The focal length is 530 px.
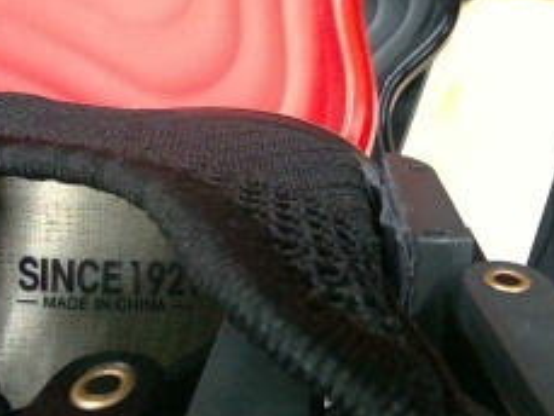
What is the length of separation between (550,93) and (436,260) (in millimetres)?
488

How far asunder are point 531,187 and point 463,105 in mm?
105

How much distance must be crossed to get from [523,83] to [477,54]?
0.05m

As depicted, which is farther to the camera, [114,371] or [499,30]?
[499,30]

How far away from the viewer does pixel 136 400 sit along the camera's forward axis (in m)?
0.06

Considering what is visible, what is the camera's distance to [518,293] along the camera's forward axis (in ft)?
0.24

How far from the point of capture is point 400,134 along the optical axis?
500mm

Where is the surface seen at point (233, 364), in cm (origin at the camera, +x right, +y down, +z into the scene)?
(-0.5, 2.0, 6.9)

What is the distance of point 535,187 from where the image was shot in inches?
19.08

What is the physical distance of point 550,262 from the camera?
540 mm

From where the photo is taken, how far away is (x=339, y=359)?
0.205 ft

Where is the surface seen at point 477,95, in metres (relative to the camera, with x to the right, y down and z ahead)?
(0.201, -0.112, 0.507)

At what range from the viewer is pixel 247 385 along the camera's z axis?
0.211 feet

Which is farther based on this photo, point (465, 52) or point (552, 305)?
point (465, 52)

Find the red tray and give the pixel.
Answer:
(90, 1)

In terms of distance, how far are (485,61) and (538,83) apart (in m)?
0.06

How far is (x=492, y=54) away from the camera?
50.6 centimetres
